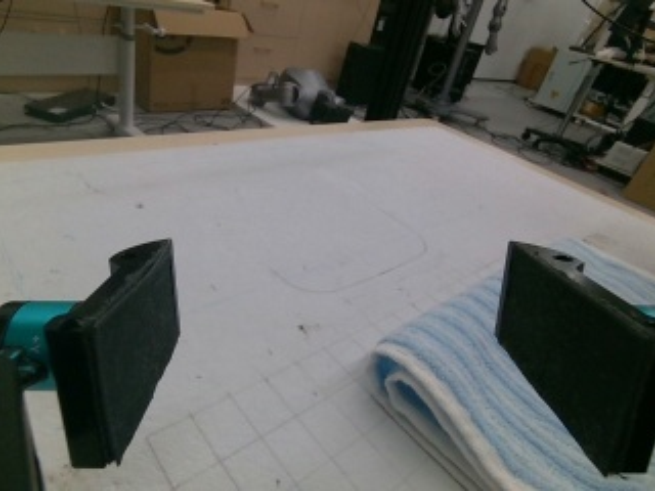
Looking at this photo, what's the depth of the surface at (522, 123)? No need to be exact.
3.9 meters
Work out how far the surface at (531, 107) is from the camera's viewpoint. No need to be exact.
4.3 meters
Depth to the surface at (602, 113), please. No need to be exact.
3.8 meters
